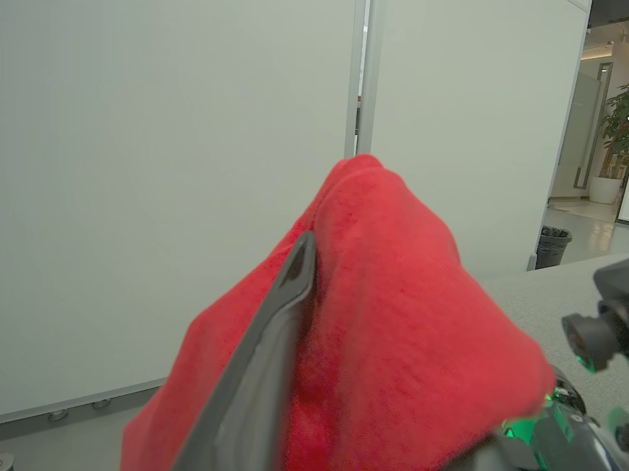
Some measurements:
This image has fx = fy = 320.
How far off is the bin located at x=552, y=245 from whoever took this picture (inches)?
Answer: 55.0
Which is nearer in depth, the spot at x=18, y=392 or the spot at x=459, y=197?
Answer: spot at x=18, y=392
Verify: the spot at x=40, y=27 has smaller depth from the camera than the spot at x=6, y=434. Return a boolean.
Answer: True
